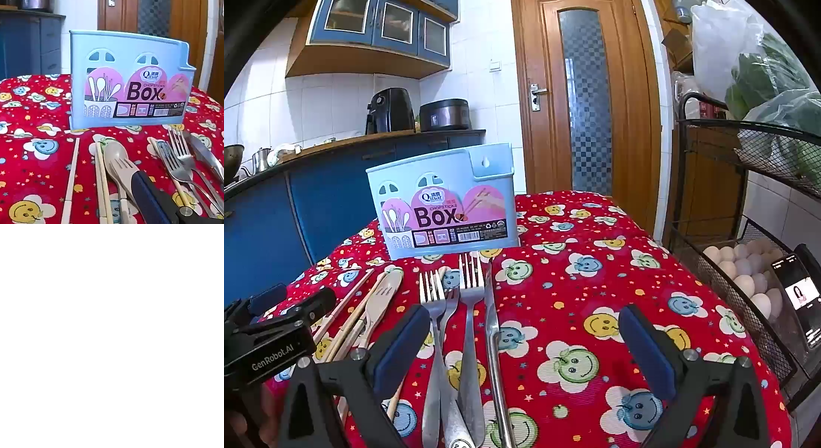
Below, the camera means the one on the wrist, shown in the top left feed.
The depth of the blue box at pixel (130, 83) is 9.5 inches.
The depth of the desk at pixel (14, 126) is 9.9 inches.
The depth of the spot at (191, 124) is 11.4 inches.
